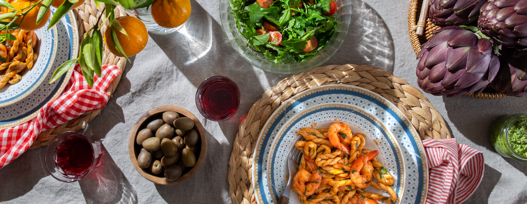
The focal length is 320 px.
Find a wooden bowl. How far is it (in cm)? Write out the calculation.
Pixel: (137, 148)
Edges: (139, 118), (194, 173)
Size in the image = √((194 − 139)² + (173 − 118)²) = 78 px
Real size ≈ 12.3 cm
Distance = focal length × real size ÷ size in the image = 320 × 12.3 ÷ 78 = 50.5 cm
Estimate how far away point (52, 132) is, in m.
0.557
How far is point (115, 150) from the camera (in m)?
0.572
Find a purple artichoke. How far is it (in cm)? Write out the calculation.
Pixel: (456, 63)
Edges: (417, 68), (497, 57)
Size in the image = √((497 − 417)² + (68 − 57)²) = 81 px
Real size ≈ 11.8 cm
Distance = focal length × real size ÷ size in the image = 320 × 11.8 ÷ 81 = 46.6 cm
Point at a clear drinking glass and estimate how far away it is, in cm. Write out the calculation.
Pixel: (72, 156)
Edges: (45, 164), (102, 148)
Size in the image = √((102 − 45)² + (164 − 148)²) = 59 px
Real size ≈ 9.9 cm
Distance = focal length × real size ÷ size in the image = 320 × 9.9 ÷ 59 = 53.7 cm
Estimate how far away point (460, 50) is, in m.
0.461
